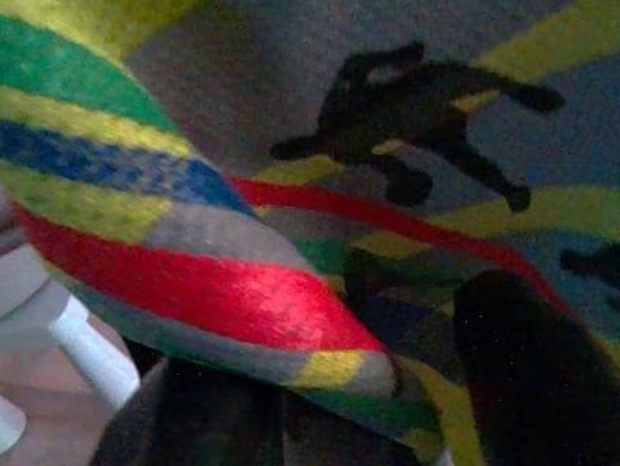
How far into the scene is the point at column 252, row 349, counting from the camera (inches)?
2 inches

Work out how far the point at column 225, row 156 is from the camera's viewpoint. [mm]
80 millimeters

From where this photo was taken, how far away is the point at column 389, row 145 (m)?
0.08 meters

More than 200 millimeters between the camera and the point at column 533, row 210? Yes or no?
no

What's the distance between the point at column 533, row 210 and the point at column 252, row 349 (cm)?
5 centimeters

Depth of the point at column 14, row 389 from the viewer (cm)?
90 centimeters

